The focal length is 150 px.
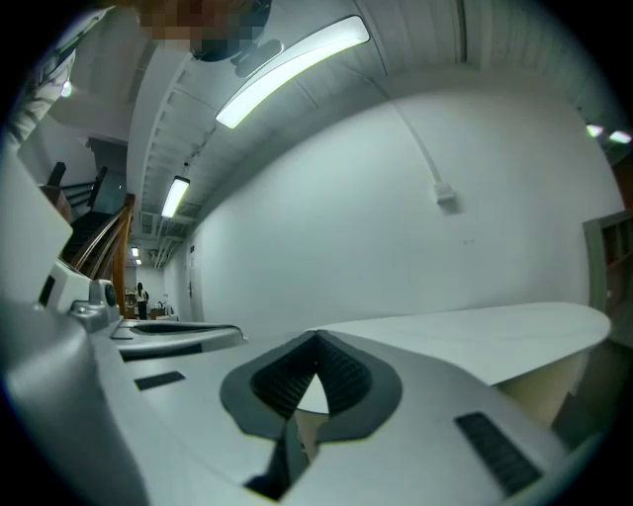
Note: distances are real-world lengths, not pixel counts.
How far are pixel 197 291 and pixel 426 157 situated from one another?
3277mm

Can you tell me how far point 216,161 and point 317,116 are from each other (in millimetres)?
1377

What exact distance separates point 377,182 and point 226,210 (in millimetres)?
1753

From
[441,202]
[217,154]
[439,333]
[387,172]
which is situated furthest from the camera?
[217,154]

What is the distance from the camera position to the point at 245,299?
1312mm

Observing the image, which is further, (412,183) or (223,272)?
(223,272)

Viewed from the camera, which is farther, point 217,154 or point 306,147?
point 217,154

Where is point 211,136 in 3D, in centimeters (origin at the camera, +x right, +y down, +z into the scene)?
(-113.9, -126.2, 114.4)

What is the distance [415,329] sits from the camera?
1.582 ft

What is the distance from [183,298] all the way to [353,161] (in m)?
4.226

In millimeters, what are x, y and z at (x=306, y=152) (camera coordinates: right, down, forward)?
(-93, -832, 1076)

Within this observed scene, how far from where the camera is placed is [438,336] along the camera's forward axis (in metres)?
0.377

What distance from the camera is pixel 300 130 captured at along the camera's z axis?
3.766 ft

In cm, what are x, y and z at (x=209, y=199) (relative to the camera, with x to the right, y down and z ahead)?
(-186.0, -95.2, 214.6)

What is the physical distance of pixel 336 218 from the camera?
35.13 inches

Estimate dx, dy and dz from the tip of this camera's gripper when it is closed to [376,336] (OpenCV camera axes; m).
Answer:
(0.236, 0.268, 0.410)

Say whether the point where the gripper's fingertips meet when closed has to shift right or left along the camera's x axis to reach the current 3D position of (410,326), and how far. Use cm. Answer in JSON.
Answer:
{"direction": "right", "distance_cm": 39.1}

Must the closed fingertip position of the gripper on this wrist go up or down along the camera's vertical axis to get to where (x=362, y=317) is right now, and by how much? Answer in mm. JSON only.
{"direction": "down", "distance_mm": 293}

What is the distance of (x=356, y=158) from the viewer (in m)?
0.850

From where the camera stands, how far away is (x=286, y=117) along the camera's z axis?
1157 mm

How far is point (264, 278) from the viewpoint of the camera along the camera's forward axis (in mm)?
1185

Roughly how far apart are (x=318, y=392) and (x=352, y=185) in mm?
965

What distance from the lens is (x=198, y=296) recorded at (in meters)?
2.089

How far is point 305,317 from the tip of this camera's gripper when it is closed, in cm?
92.6

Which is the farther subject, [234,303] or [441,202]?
[234,303]

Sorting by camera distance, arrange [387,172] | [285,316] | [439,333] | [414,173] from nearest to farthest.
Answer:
[439,333] < [414,173] < [387,172] < [285,316]

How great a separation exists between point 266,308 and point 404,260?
3.469 ft
